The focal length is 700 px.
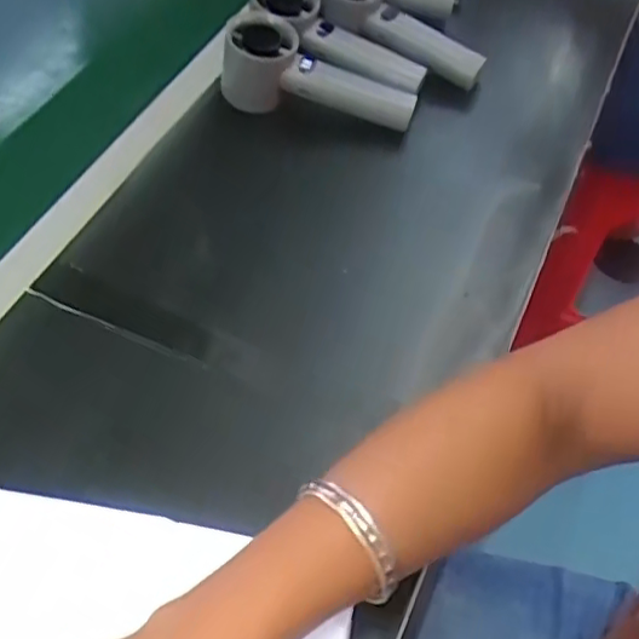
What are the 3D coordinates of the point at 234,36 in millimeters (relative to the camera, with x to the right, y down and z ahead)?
(-67, -221, 552)

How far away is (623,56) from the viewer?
59.5 cm

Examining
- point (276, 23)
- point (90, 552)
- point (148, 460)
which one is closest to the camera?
point (90, 552)

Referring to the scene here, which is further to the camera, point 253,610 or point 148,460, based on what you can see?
point 148,460

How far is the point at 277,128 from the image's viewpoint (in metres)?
0.581

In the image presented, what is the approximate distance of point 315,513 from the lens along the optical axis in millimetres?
304

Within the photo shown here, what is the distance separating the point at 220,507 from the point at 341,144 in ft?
1.065

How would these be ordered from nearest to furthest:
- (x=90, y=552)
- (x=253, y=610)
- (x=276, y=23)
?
(x=253, y=610)
(x=90, y=552)
(x=276, y=23)

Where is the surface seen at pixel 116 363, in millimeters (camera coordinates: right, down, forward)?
(-128, 28, 440)

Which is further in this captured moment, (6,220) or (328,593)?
(6,220)

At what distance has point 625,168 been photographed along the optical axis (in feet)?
2.857

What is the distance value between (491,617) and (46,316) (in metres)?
0.355

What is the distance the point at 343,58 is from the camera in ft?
1.931

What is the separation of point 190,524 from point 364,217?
0.310m

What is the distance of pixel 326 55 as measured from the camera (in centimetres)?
59.0

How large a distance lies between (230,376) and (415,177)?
0.257 metres

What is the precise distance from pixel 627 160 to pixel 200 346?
634 mm

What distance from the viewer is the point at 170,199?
49.9 centimetres

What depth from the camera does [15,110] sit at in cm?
63.2

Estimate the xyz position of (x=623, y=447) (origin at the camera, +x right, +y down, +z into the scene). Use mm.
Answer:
(136, 57, 315)

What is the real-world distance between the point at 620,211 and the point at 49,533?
0.883 m

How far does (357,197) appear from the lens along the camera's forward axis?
23.33 inches

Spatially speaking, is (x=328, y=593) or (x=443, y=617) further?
(x=443, y=617)
